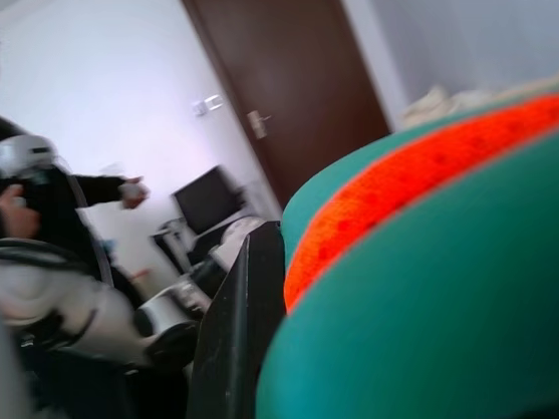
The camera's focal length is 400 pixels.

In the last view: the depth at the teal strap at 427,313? 0.055 m
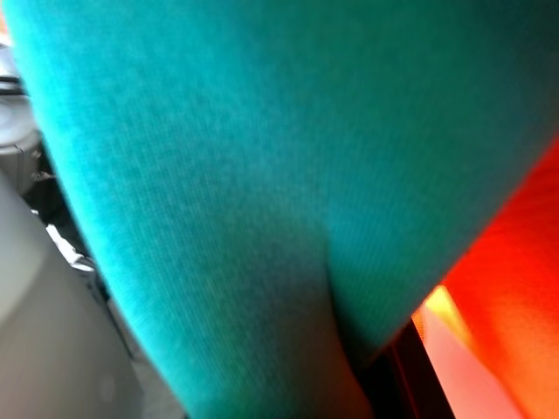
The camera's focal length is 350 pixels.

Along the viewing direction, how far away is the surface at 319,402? 0.058 m
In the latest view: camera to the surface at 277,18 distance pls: 0.045 m
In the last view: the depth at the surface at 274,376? 0.056 m
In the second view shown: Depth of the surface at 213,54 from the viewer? 0.046 m
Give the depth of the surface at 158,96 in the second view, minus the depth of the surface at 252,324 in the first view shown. -0.022 m
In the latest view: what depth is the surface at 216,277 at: 0.053 m
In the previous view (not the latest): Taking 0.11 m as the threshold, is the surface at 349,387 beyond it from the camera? no
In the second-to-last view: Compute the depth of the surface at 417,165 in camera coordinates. 0.071 m
